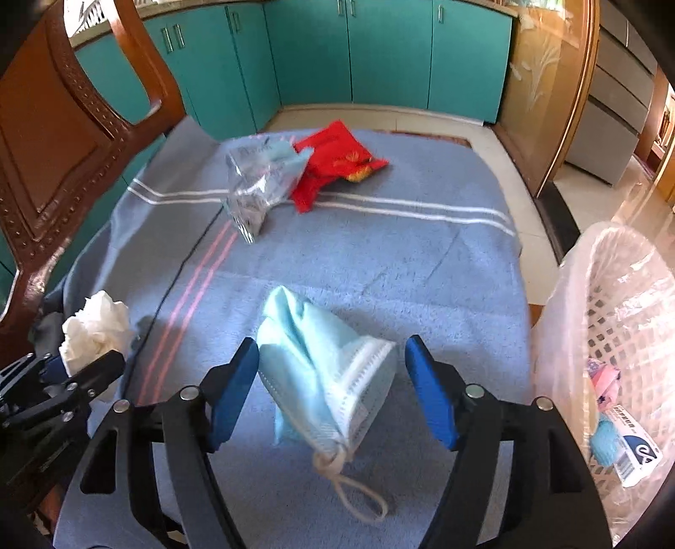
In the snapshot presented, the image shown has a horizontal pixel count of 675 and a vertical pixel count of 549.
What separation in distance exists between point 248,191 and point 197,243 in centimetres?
6.7

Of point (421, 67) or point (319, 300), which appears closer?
point (319, 300)

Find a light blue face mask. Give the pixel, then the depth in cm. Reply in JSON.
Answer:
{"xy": [320, 372], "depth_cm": 9.8}

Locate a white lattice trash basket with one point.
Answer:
[624,338]

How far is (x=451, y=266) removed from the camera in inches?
6.42

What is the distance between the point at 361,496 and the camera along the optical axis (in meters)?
0.095

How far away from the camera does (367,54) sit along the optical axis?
0.962m

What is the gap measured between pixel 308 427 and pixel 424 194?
191 mm

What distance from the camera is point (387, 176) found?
0.218m

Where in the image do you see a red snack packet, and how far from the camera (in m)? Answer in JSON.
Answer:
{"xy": [337, 165], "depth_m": 0.201}

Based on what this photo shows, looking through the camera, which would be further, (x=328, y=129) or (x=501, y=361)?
(x=328, y=129)

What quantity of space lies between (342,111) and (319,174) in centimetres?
135.5

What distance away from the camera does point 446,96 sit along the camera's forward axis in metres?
1.073

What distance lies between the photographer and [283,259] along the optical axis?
0.183m

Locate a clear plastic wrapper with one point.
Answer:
(257,181)

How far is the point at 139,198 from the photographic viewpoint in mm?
252

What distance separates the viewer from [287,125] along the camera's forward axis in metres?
1.204

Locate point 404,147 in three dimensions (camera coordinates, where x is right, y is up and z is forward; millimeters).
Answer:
(72, 130, 238)

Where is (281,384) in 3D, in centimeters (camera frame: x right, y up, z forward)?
(-2.3, -4.8, 10.3)

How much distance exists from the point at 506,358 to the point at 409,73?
4.723 ft
